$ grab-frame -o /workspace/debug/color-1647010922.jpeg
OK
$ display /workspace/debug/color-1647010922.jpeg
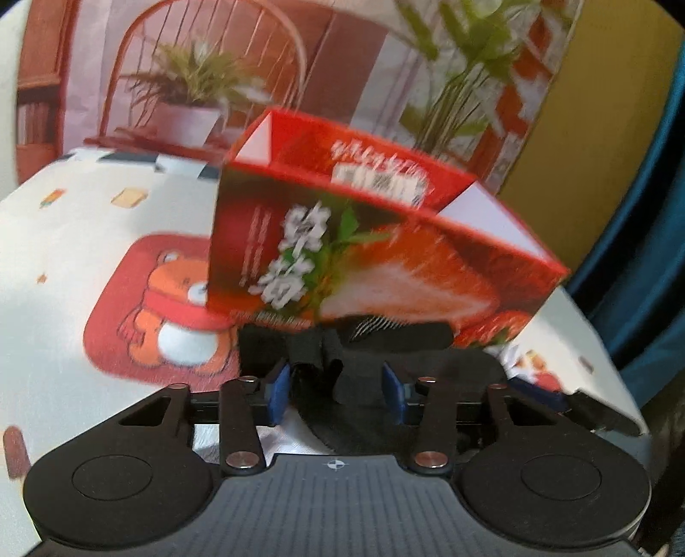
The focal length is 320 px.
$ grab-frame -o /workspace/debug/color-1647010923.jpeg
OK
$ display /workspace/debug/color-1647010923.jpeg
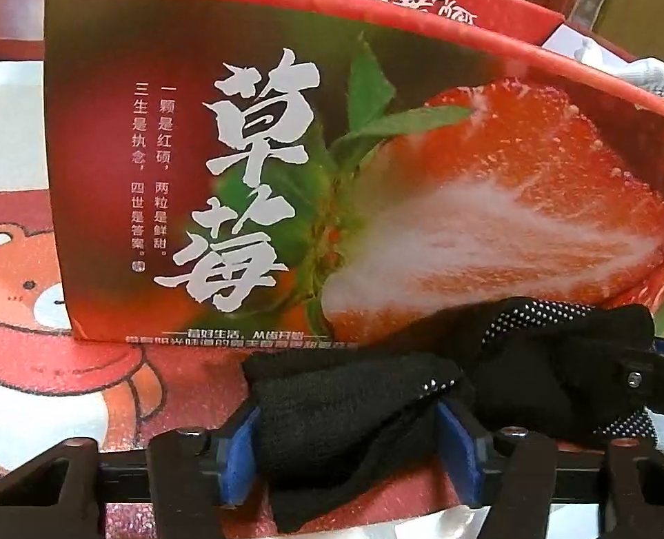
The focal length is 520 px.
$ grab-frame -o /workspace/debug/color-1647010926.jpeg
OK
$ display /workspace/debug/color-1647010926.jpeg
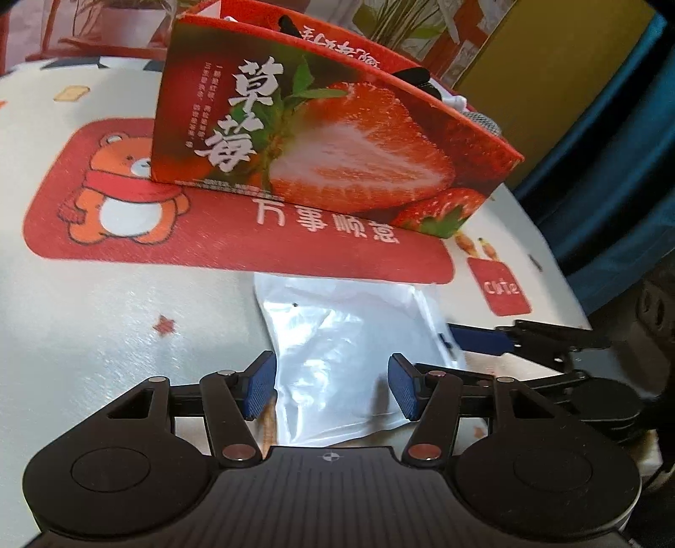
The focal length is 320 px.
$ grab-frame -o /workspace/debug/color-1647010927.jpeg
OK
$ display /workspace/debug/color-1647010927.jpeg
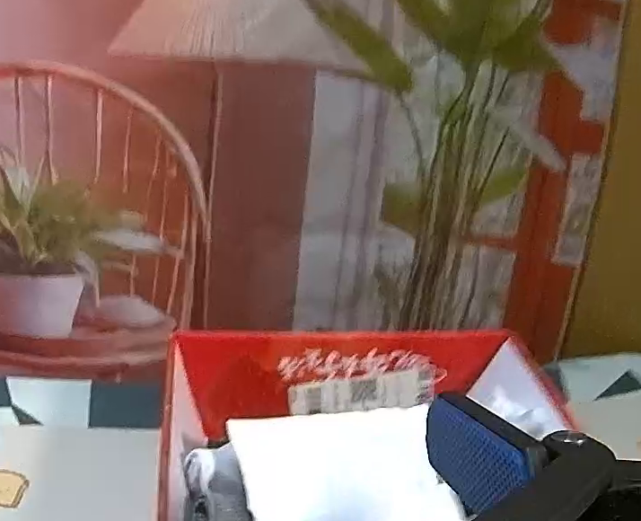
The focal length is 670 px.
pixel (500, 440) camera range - 11 cm.
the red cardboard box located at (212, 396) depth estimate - 58 cm.
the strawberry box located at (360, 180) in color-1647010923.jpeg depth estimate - 15 cm.
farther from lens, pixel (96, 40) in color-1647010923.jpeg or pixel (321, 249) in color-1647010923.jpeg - Pixel (321, 249) in color-1647010923.jpeg.
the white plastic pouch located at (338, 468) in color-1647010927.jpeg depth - 44 cm.
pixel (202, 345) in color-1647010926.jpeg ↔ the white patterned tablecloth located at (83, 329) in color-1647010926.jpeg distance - 7 cm.
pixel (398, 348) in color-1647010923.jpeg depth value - 20 cm.
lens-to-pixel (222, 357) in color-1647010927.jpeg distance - 56 cm.
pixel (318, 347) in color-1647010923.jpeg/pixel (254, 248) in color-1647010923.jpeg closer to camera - Pixel (254, 248) in color-1647010923.jpeg.
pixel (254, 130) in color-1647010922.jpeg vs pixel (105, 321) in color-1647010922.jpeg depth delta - 5 cm.
